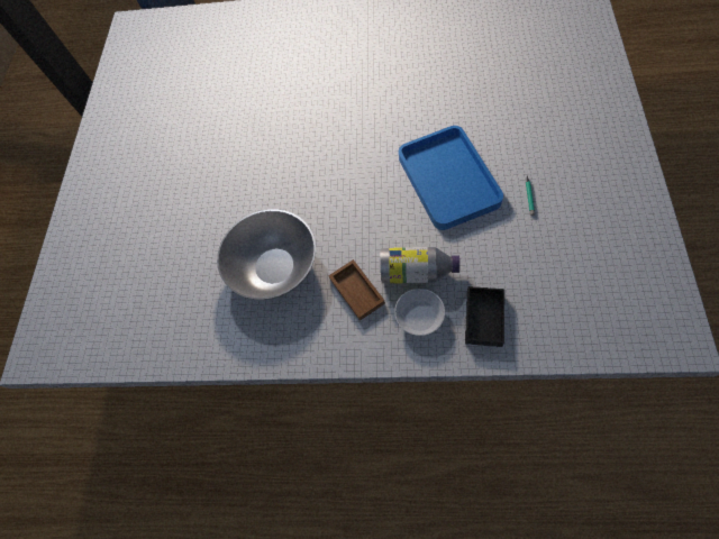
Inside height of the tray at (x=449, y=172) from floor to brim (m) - 0.018m
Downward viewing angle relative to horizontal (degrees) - 64 degrees
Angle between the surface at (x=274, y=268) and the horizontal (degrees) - 0 degrees
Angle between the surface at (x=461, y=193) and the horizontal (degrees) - 0 degrees
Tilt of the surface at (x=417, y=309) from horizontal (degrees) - 0 degrees
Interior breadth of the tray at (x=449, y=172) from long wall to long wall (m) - 0.125m
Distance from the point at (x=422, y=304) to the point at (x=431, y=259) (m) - 0.082m
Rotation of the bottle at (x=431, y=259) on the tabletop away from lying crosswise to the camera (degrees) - 1 degree
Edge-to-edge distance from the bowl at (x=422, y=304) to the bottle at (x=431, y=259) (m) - 0.012m
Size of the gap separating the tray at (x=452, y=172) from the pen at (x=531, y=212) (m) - 0.047m
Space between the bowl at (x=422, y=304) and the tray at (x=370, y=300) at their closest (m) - 0.025m
